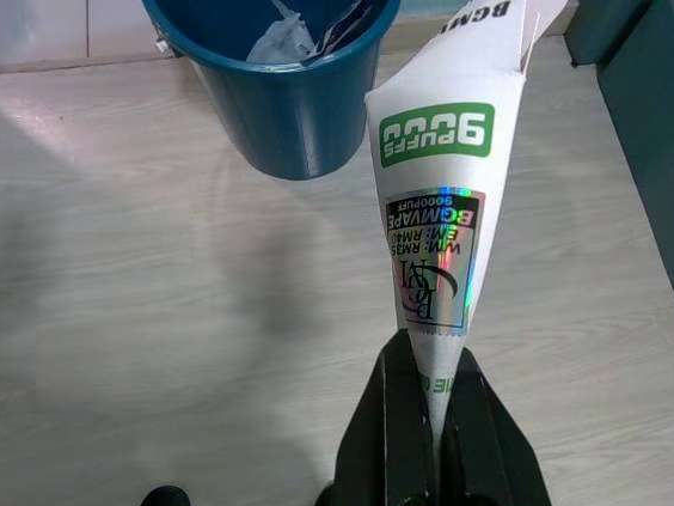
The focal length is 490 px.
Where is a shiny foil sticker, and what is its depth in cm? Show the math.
Position in the image: (432, 224)
Edge pixels: (418, 329), (436, 188)
Size in pixels = sqrt((436 - 418)^2 + (329 - 188)^2) = 142 px
Physical size ≈ 2.1 cm
Distance from the camera = focal length * physical size / size in pixels = 490 * 2.1 / 142 = 7.2 cm
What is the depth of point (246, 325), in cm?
72.0
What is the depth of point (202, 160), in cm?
79.8
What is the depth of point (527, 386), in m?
0.712
